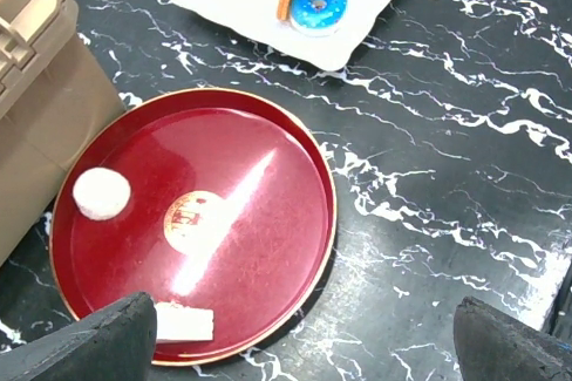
1. In image coordinates, must the white cake slice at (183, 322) move up or down to reach the white puff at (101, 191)?
up
2. Is a gripper opening of 80 millimetres too small to fit around the white puff?
no
3. For the white cake slice to end up horizontally centred in the image, which way sideways does it need to move?
right
4. Must the white puff go left or right to be in the horizontal centre of the picture?
right
